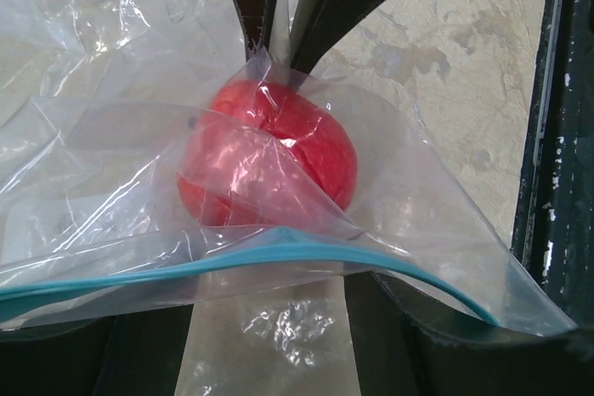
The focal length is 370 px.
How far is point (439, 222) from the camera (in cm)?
18.5
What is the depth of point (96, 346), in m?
0.068
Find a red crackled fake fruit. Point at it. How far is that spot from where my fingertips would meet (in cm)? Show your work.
Where the fingertips would meet: at (270, 254), depth ≈ 14.8 cm
Red crackled fake fruit: at (227, 149), depth ≈ 12.0 cm
Ahead = object depth - fingertip depth = 12.0 - 14.8 = -2.8 cm
Right of the fingertips ≈ -1.3 cm
Down from the fingertips ≈ -3.9 cm
Distance = sqrt(ahead^2 + right^2 + down^2) = sqrt((-2.8)^2 + (-1.3)^2 + (-3.9)^2) = 5.0 cm
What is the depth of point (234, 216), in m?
0.118
